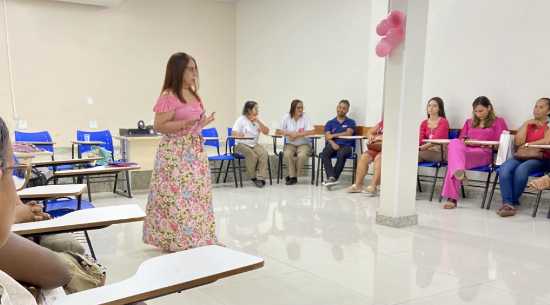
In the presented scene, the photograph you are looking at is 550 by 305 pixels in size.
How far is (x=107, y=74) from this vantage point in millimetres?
7984

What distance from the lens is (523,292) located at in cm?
280

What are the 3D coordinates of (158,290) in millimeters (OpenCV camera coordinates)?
(-304, 359, 1219)

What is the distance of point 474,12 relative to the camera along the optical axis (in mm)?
5821

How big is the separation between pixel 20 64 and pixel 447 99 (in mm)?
6268

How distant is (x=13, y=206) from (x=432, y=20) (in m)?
6.29

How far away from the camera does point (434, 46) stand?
6.23 metres

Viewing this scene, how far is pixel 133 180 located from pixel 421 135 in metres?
3.74

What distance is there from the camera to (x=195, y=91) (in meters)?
3.45

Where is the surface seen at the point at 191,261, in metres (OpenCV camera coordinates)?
(-0.26, 0.34, 1.46)

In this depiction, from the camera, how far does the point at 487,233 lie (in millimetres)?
4188

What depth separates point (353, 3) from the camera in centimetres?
717

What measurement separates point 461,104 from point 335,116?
2.00 m

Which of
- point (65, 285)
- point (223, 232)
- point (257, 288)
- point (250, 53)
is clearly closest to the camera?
point (65, 285)

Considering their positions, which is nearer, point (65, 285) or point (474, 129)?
point (65, 285)

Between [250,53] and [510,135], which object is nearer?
[510,135]

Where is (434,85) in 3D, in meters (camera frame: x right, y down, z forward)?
(2.06, -0.87, 6.26)

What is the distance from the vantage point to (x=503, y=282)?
2965mm

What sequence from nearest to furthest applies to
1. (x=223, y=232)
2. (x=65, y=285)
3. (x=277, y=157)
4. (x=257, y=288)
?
(x=65, y=285), (x=257, y=288), (x=223, y=232), (x=277, y=157)

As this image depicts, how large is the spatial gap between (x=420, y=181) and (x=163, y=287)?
5.64m

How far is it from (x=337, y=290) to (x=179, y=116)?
1568 mm

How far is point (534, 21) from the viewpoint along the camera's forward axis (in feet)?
17.4

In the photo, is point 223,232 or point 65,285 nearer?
point 65,285
